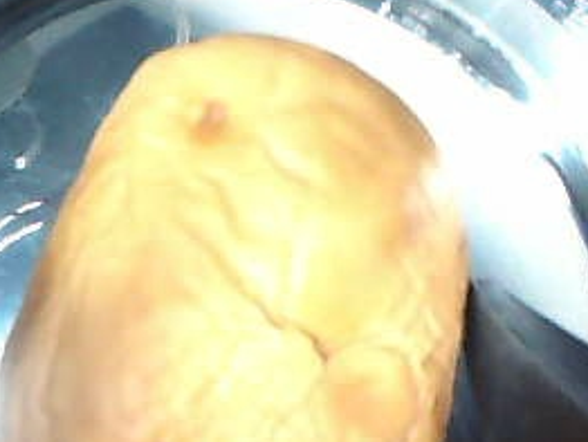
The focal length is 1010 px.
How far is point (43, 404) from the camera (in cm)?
10.5
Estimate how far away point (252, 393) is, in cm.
10.1
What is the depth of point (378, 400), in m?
0.102
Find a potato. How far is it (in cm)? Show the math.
Position in the image: (227, 364)
Endpoints: (24, 306), (446, 404)
Span in the image = sqrt((446 - 24)**2 + (404 - 306)**2) = 433 px
Actual span ~ 4.6 cm
Distance from the camera = focal length * actual span / span in the image = 1010 * 4.6 / 433 = 10.7 cm
